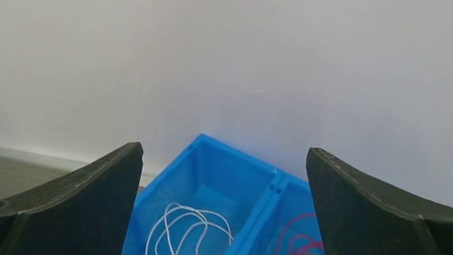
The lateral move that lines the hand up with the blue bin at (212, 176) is 0.025 metres to the left.
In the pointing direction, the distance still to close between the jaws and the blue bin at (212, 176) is 0.179 metres.
